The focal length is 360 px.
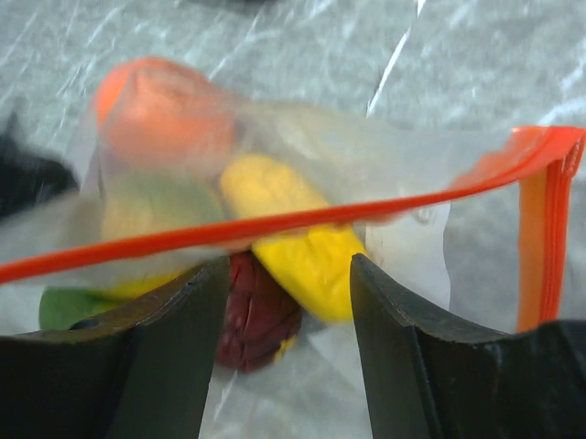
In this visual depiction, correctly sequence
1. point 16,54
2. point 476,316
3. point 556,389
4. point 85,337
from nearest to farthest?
point 556,389 → point 85,337 → point 476,316 → point 16,54

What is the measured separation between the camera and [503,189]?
0.190 metres

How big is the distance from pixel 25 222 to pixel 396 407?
0.528ft

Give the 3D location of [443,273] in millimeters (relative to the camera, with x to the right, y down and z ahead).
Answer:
(79, 31, 197)

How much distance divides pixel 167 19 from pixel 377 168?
0.221 m

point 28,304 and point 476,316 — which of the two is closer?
point 476,316

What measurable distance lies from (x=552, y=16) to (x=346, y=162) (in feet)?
0.431

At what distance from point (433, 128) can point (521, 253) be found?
0.271 ft

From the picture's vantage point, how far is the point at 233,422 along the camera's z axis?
0.780ft

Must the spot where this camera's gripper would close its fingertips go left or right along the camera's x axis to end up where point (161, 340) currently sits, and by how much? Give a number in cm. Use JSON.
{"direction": "left", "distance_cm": 2.7}

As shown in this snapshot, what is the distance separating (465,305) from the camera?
0.191 m

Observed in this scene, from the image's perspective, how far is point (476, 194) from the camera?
19.2 cm

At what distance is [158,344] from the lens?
0.265 ft

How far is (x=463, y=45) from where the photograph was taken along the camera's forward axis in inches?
8.02

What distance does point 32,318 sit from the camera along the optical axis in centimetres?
32.4

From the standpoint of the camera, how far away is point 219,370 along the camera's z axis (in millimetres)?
245

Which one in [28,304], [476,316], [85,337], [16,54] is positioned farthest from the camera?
[16,54]

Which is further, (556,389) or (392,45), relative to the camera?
(392,45)

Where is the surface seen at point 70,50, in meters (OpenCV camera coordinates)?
(-0.219, -0.159, 0.338)

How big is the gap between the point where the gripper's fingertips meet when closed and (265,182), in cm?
6.6

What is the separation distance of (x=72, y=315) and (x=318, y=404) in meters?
0.154

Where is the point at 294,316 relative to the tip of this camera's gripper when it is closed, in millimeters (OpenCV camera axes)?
(2, 37, 52)

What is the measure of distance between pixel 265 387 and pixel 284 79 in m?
0.206

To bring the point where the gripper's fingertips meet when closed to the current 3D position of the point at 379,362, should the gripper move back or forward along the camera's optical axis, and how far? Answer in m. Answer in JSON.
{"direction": "back", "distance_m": 0.055}

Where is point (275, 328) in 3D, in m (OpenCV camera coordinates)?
(-0.013, 0.060, 0.194)

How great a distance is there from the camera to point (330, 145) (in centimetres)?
22.5

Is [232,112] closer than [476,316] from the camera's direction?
No
